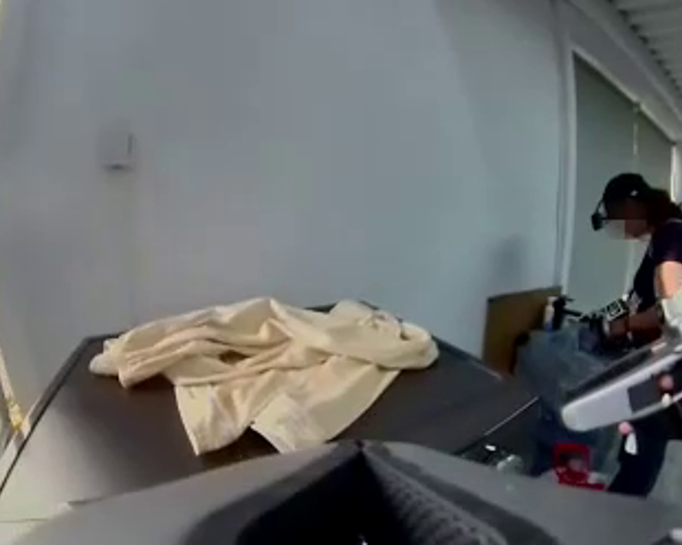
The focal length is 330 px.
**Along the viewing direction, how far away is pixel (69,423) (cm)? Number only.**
29.8

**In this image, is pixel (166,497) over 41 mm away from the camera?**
Yes

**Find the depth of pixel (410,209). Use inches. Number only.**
43.3

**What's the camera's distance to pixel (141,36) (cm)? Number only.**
67.4

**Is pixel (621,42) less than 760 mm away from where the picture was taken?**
No

